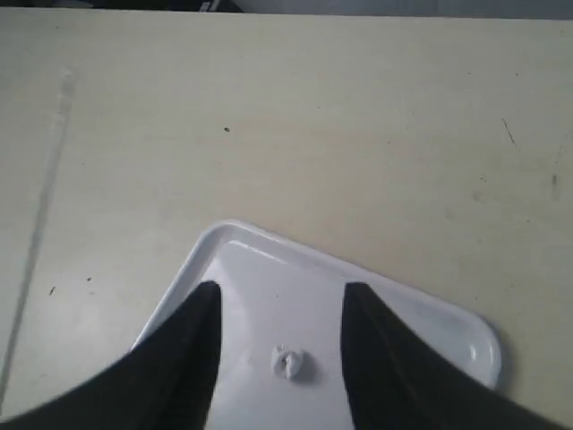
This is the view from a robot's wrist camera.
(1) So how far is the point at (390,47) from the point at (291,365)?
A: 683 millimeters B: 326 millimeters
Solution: B
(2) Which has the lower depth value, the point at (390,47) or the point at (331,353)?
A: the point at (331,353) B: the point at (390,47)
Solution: A
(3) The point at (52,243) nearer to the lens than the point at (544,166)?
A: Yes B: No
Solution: B
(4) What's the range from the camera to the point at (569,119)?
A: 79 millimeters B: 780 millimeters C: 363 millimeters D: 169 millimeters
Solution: C
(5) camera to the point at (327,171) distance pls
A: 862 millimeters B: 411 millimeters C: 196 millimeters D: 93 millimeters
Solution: B
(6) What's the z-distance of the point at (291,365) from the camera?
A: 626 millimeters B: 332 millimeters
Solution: B
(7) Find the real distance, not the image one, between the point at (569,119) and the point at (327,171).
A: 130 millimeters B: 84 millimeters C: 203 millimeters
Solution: C
